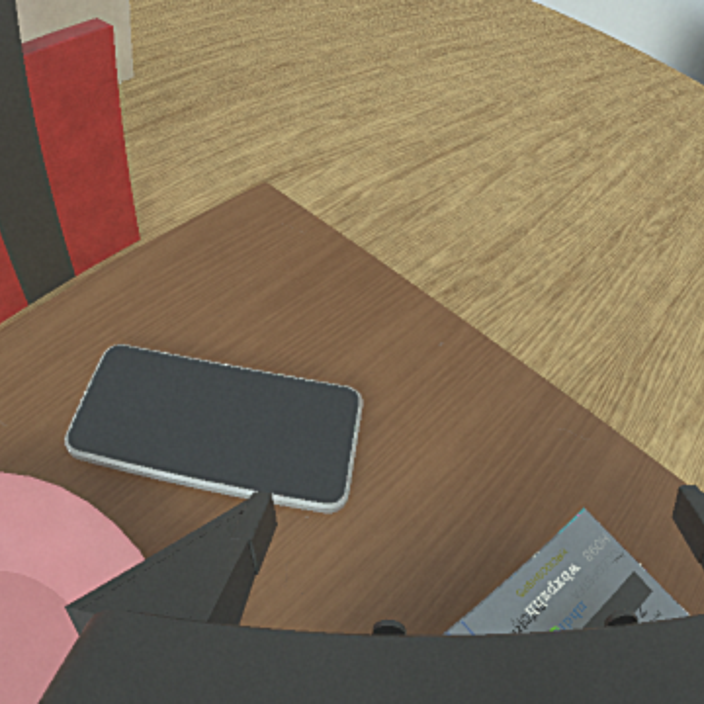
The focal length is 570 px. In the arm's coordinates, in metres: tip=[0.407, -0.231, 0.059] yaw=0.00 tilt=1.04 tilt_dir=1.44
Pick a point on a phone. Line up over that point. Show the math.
Phone: pixel (220, 427)
Going straight down, the gripper lands at: (397, 627)
Gap right in the picture ≈ -0.092 m
Gap up in the picture ≈ 0.086 m
Picture right, in the arm's axes = (cos(yaw), sin(yaw)) = (cos(0.00), sin(0.00)) = (1.000, 0.000)
Picture up, in the arm's axes = (-sin(yaw), cos(yaw)) = (0.000, 1.000)
Move = gap right * picture right + gap up * picture up = -0.092 * (1.000, 0.000) + 0.086 * (0.000, 1.000) = (-0.092, 0.086) m
Goal = tip + move = (0.407, -0.231) + (-0.092, 0.086) = (0.315, -0.145) m
Length of the move = sqrt((-0.092)^2 + 0.086^2) = 0.126 m
Lined up already (within 0.02 m)? 0.126 >= 0.02, so no
